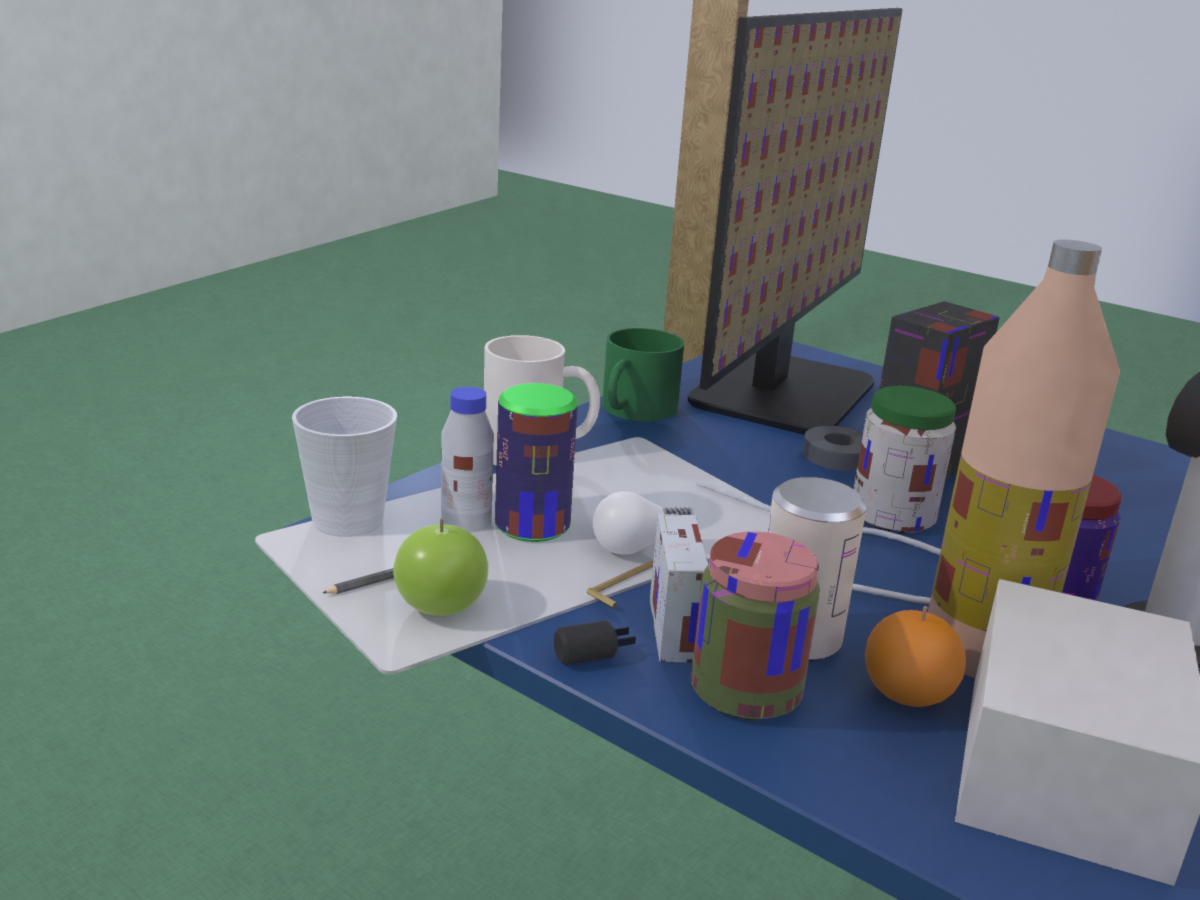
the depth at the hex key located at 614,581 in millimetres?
906 millimetres
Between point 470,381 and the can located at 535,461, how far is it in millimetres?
2678 millimetres
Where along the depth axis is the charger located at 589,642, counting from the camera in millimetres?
801 millimetres
